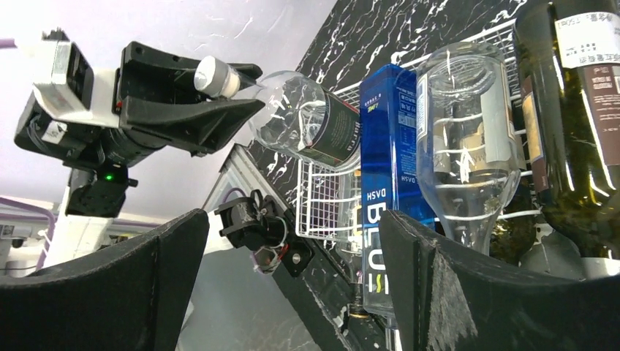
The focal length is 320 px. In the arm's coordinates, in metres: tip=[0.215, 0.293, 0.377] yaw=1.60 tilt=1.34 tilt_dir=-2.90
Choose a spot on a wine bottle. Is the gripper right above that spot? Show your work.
Wine bottle: at (566, 36)
Where the gripper would land: (496, 269)
Gap right in the picture: about 0.130 m
Gap up in the picture: about 0.155 m
Picture right, in the arm's axes = (cos(yaw), sin(yaw)) = (cos(1.60), sin(1.60)) = (-0.029, 1.000)
Picture up, in the arm's axes = (-sin(yaw), cos(yaw)) = (-1.000, -0.029)
Move = gap right * picture right + gap up * picture up = 0.130 * (-0.029, 1.000) + 0.155 * (-1.000, -0.029) = (-0.159, 0.126) m
New position = tip + move = (0.215, 0.293) + (-0.159, 0.126) = (0.056, 0.419) m
Distance to move = sqrt((-0.159)^2 + 0.126^2) = 0.203 m
Lined up (within 0.02 m)? 0.203 >= 0.02, so no
